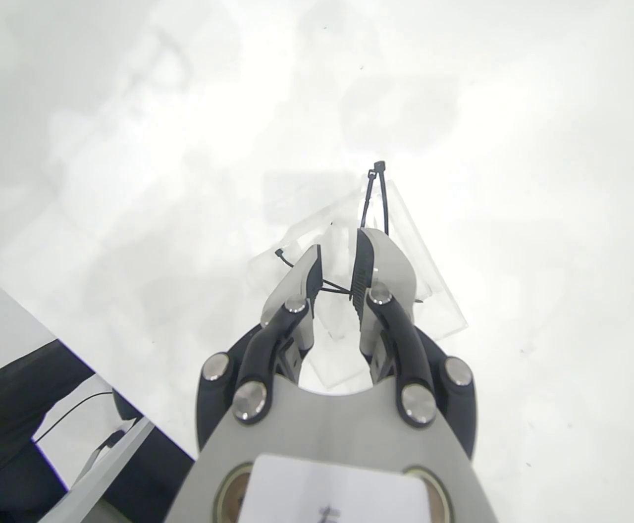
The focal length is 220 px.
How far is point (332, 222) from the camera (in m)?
0.16
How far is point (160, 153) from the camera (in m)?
0.16
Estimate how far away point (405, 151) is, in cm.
14.9
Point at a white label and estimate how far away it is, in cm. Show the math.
Pixel: (287, 489)
Opposite edges: (247, 488), (425, 488)
Span in the image = 425 - 247 = 178 px
Physical span: about 3.5 cm
Depth = focal length * physical span / span in the image = 220 * 3.5 / 178 = 4.3 cm
